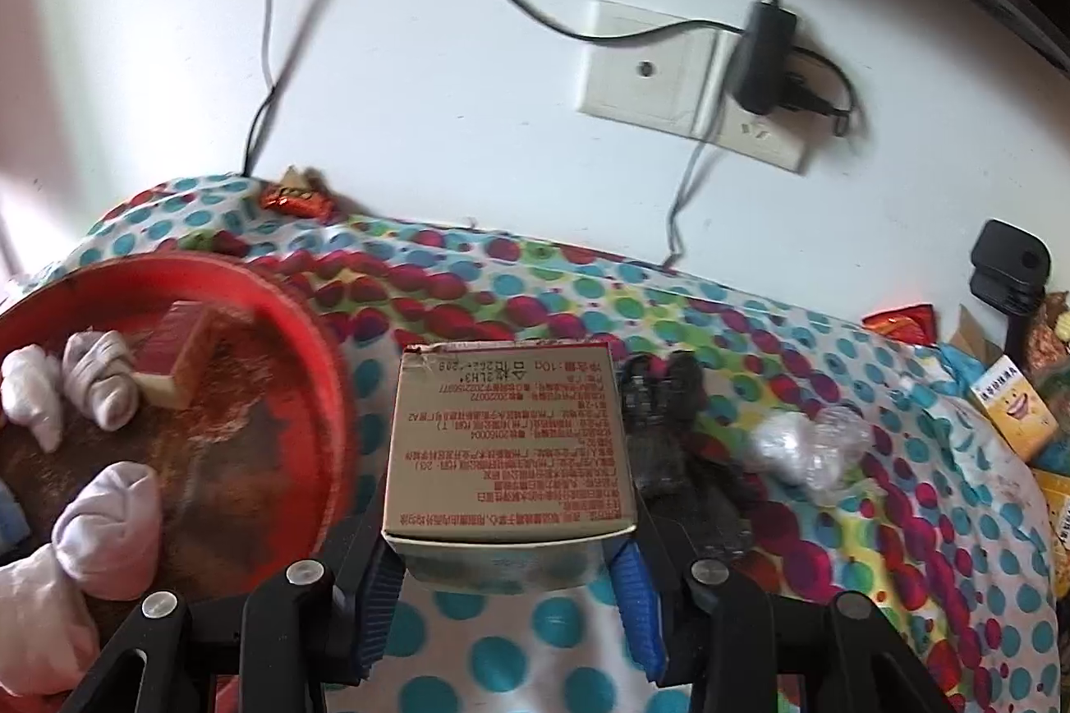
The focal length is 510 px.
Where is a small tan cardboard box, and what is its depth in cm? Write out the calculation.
Position in the image: (509, 492)
Opposite edges: (388, 467), (627, 467)
Apparent size = 627 - 388 = 239 px
Real size: about 4.4 cm
Distance from the camera = focal length * real size / apparent size = 510 * 4.4 / 239 = 9.4 cm
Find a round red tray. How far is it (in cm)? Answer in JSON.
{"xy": [286, 462], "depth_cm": 23.4}
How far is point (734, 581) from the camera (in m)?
0.071
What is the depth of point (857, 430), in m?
0.232
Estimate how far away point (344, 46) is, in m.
0.326
